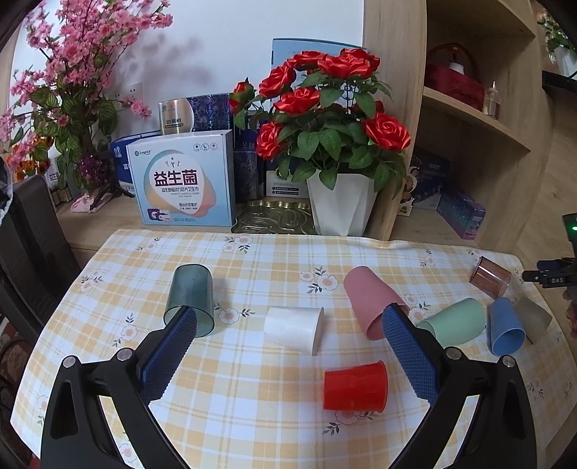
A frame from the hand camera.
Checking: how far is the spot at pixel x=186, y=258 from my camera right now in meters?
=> 0.417 m
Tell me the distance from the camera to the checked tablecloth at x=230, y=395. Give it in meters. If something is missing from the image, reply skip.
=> 0.216 m
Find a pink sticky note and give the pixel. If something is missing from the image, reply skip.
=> skip
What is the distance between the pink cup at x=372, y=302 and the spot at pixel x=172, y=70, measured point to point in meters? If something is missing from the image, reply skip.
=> 0.865 m
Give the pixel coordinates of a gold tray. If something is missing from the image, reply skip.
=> x=271, y=216
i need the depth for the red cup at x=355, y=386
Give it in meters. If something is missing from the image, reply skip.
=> 0.189 m
